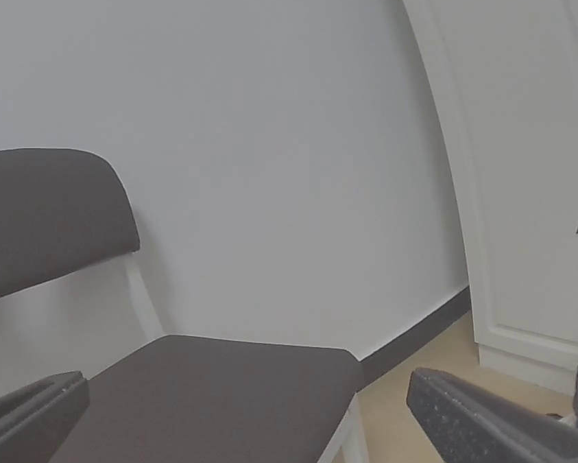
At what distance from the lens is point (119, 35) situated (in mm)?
617

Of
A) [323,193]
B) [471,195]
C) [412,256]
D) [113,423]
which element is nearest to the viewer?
[113,423]

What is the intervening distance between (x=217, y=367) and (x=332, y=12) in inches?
36.14

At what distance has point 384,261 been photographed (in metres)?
0.998

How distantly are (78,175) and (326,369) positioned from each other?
0.465m

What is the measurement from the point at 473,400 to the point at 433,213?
110.6 cm

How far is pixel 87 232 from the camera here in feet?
1.638

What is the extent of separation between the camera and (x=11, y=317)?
54.8 centimetres

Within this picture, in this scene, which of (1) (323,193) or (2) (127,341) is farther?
(1) (323,193)

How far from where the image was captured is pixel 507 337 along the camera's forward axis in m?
0.795

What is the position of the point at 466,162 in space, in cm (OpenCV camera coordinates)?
(40.5, -14.8, 76.0)

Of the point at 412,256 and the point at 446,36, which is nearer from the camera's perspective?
the point at 446,36

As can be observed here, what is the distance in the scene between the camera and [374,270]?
38.55 inches

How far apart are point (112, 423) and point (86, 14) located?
0.743 meters

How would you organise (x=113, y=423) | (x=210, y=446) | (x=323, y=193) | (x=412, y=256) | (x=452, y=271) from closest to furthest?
1. (x=210, y=446)
2. (x=113, y=423)
3. (x=323, y=193)
4. (x=412, y=256)
5. (x=452, y=271)

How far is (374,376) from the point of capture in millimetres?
1002

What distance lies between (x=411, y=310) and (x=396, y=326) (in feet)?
0.240

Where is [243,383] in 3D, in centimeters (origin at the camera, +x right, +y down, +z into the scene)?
(-5.0, 18.1, 40.3)

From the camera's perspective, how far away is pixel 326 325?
2.997ft

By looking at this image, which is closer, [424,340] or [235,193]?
[235,193]

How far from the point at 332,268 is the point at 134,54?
0.688 meters

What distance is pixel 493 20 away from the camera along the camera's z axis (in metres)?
0.579

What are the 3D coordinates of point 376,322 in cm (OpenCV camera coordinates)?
(24.9, 25.7, 99.8)
